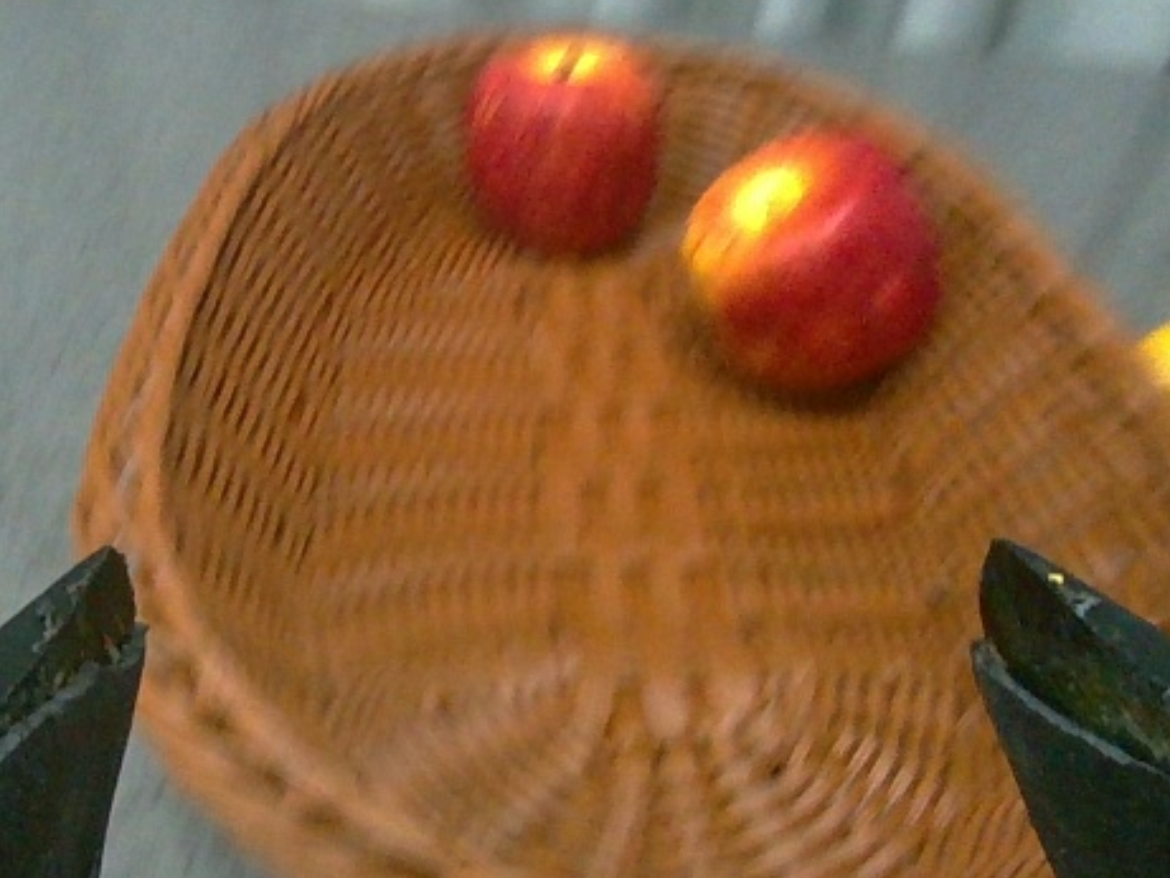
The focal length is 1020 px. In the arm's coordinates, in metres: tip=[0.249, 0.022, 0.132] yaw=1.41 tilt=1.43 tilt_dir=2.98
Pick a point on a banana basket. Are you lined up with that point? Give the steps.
Banana basket: pixel (552, 633)
Where the gripper would land if lowered vertically: (496, 864)
Offset right in the image ≈ 0.018 m
Offset up in the image ≈ 0.074 m
Image right, in the arm's axes = (cos(yaw), sin(yaw)) = (cos(1.41), sin(1.41)) = (0.160, 0.987)
Image up, in the arm's axes = (-sin(yaw), cos(yaw)) = (-0.987, 0.160)
Move = offset right × image right + offset up × image up = 0.018 × (0.160, 0.987) + 0.074 × (-0.987, 0.160) = (-0.070, 0.030) m
Goal = tip + move = (0.249, 0.022) + (-0.070, 0.030) = (0.179, 0.052) m
Distance to move = √((-0.070)² + 0.030²) = 0.076 m
Lined up (within 0.02 m)? 0.076 ≥ 0.02, so no
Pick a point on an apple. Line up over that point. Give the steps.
Apple: pixel (810, 242)
Where the gripper would land if lowered vertically: (496, 864)
Offset right in the image ≈ 0.087 m
Offset up in the image ≈ 0.156 m
Image right, in the arm's axes = (cos(yaw), sin(yaw)) = (cos(1.41), sin(1.41)) = (0.160, 0.987)
Image up, in the arm's axes = (-sin(yaw), cos(yaw)) = (-0.987, 0.160)
Move = offset right × image right + offset up × image up = 0.087 × (0.160, 0.987) + 0.156 × (-0.987, 0.160) = (-0.140, 0.111) m
Goal = tip + move = (0.249, 0.022) + (-0.140, 0.111) = (0.109, 0.133) m
Distance to move = √((-0.140)² + 0.111²) = 0.179 m
Lined up before moving (within 0.02 m)? 0.179 ≥ 0.02, so no
